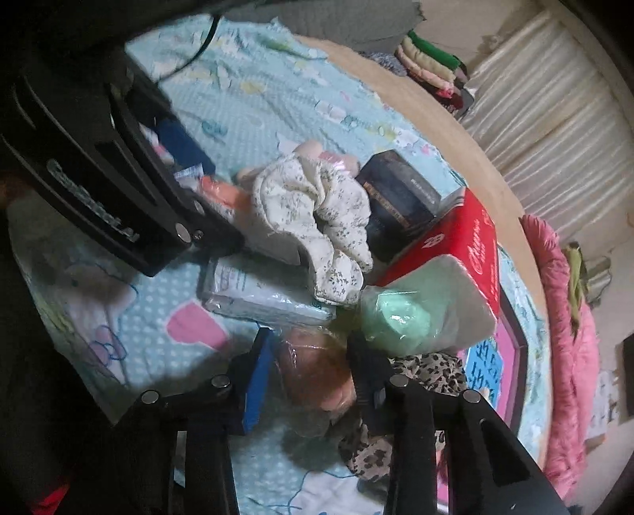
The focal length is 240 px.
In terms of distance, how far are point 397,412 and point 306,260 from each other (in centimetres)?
8.3

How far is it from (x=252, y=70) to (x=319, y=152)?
9.65 inches

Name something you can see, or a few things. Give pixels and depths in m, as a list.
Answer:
- pink-framed board [502, 357]: 0.269 m
- flat tissue pack [253, 292]: 0.127 m
- peach wrapped ball [317, 372]: 0.108 m

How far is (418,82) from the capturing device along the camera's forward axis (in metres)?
1.237

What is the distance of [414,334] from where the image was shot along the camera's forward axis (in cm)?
12.8

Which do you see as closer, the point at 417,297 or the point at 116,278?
the point at 116,278

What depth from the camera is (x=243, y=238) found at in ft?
0.413

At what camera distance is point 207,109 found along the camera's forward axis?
19.5cm

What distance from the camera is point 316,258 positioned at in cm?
12.2

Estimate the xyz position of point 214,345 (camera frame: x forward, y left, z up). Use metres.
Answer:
(0.121, 0.053, -0.040)

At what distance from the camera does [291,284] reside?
0.453 feet

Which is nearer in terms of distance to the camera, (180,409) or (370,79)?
(180,409)

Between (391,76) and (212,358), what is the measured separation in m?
1.186

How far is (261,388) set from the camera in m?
0.086

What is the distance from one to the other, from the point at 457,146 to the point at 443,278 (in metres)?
0.835

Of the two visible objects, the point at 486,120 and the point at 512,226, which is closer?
the point at 512,226

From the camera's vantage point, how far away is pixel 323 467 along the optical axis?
0.372ft

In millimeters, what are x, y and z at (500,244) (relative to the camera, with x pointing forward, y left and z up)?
(464, -457, 65)
